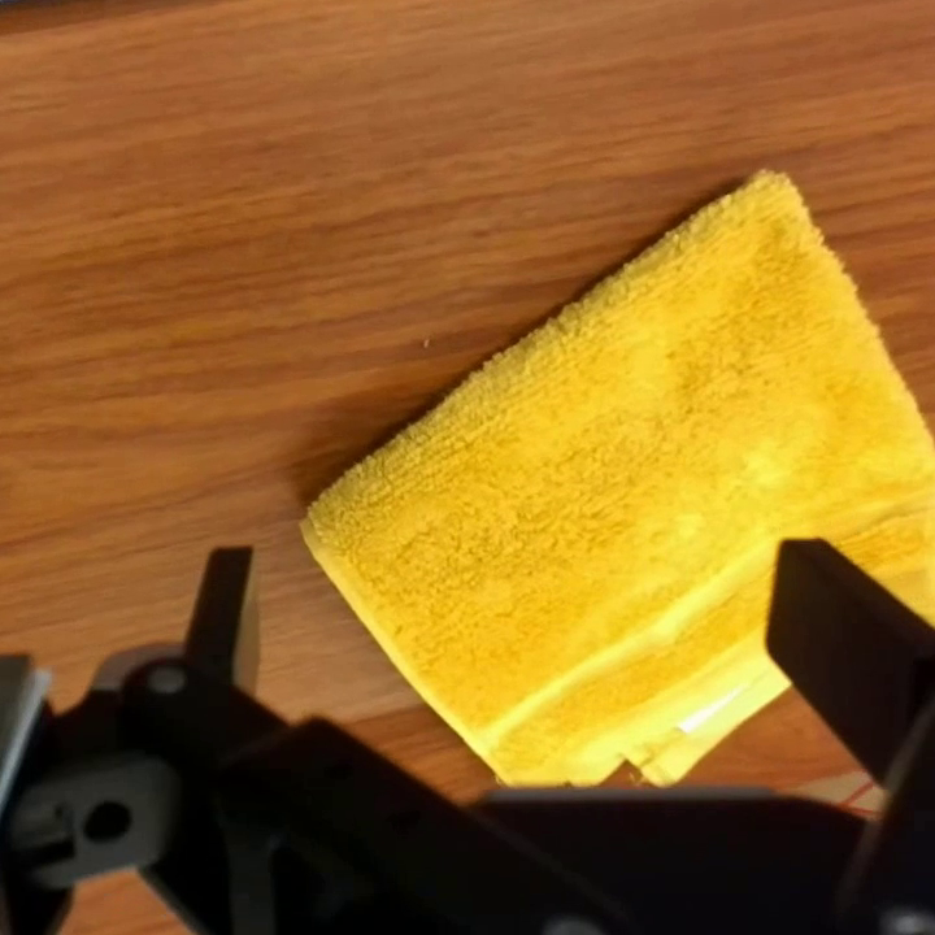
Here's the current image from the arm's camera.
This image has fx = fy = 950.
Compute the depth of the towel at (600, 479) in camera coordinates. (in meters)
0.311 meters
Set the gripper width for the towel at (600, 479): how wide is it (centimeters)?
18.8 centimeters
